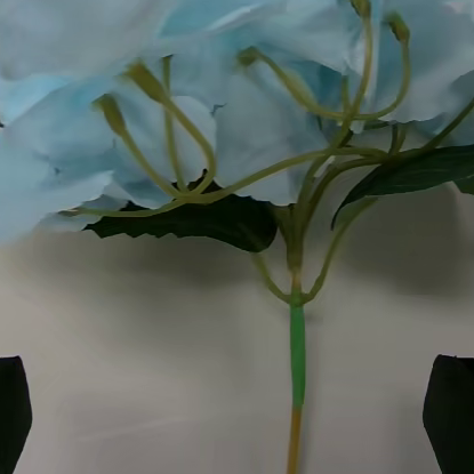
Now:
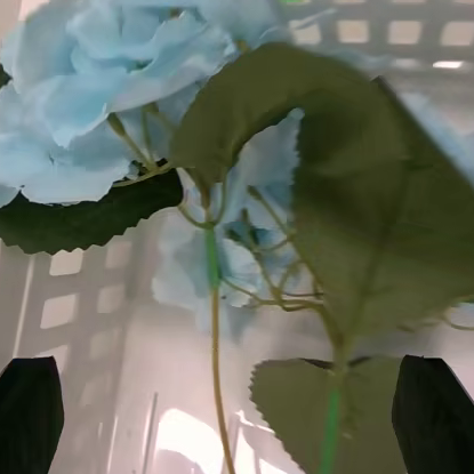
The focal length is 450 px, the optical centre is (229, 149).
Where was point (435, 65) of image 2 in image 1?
out of view
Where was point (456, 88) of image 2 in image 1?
out of view
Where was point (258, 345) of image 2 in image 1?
out of view
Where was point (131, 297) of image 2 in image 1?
out of view
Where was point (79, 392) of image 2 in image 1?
out of view
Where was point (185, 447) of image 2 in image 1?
out of view
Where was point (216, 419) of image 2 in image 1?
out of view
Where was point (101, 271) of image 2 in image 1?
out of view
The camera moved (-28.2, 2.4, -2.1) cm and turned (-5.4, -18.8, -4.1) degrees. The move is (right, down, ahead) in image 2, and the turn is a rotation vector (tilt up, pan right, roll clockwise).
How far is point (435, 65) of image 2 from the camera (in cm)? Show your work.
Match in image 1: out of view, so can't triangulate
Estimated depth: about 23.5 cm
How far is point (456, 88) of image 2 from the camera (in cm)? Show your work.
Match in image 1: out of view, so can't triangulate
Estimated depth: about 23.3 cm
